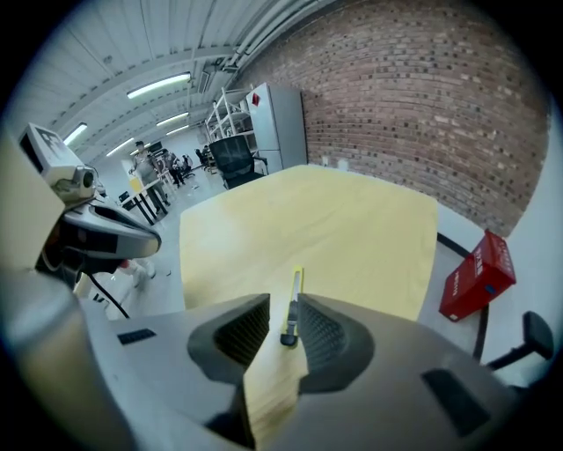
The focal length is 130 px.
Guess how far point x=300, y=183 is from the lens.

16.4in

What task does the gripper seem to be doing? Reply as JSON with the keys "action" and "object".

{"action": "reaching to pick up", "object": "thin yellow and black tool on the table"}

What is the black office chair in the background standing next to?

A tall grey cabinet

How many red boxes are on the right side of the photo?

One

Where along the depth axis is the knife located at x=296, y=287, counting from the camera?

5.9in

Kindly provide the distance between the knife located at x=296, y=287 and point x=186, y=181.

230.6in

